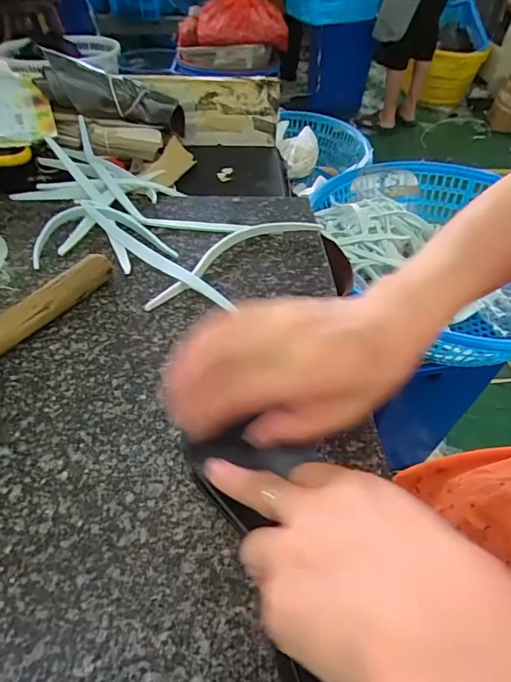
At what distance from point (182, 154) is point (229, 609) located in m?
0.521

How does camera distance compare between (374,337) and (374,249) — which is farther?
(374,249)

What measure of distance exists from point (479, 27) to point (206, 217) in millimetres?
2227

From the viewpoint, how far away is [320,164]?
122.7 cm

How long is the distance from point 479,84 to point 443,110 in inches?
8.58

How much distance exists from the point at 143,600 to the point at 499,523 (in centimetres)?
26.1

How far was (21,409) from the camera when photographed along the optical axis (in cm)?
29.4

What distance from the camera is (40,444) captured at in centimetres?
27.8

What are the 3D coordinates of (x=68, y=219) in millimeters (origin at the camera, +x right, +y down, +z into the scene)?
(-185, -120, 435)

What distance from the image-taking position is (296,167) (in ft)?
4.026

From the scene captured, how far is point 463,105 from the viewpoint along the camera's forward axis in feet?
6.993

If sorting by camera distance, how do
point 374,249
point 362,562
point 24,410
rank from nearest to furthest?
point 362,562 → point 24,410 → point 374,249

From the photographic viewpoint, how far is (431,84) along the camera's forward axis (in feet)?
6.972

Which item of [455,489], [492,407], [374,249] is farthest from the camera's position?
[492,407]

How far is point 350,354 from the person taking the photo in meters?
0.236

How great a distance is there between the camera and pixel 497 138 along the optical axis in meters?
2.163

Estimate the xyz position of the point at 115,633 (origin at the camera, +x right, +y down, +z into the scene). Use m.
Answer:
(-0.068, 0.142, 0.212)

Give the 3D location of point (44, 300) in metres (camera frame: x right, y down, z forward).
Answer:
(-0.162, -0.031, 0.336)

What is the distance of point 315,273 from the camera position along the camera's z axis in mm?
405

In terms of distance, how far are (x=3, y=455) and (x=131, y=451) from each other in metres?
0.078

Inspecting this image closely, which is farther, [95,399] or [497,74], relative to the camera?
[497,74]

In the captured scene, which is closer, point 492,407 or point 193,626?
point 193,626

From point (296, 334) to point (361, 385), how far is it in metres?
0.047
